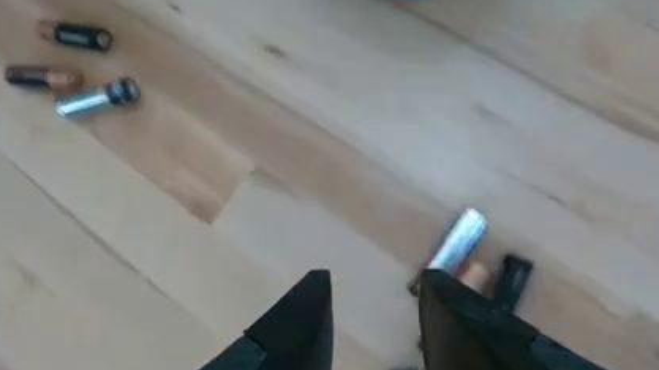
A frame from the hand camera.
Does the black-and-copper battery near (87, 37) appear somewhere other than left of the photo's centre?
no
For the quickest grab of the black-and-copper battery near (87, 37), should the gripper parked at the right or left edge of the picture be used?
left
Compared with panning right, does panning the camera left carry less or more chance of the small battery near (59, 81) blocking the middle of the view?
more
